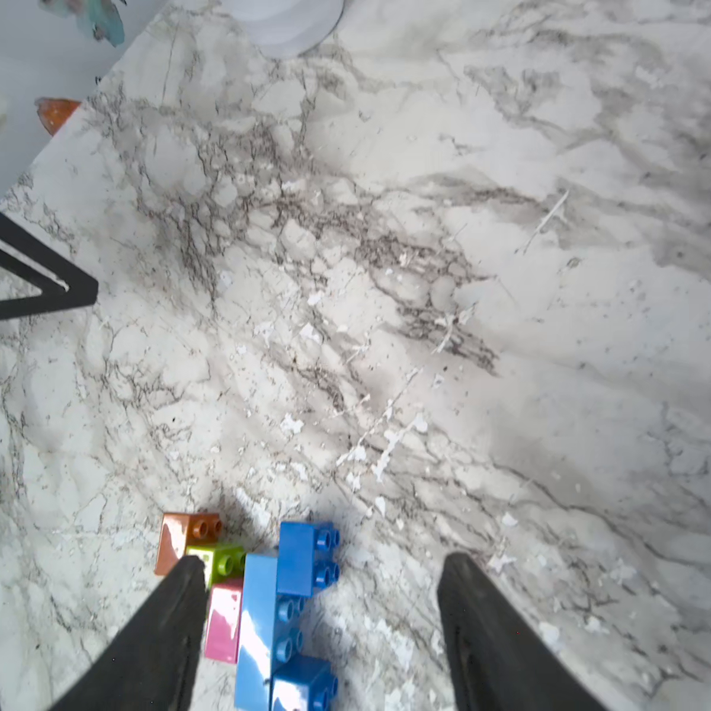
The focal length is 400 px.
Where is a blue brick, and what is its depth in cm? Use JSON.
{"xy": [307, 541], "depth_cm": 20.1}
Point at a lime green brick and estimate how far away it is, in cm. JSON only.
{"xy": [221, 556], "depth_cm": 22.2}
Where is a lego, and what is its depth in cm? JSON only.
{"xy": [304, 689], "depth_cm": 18.5}
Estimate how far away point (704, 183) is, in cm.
21.6
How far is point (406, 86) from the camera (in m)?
0.310
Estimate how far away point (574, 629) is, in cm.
18.1
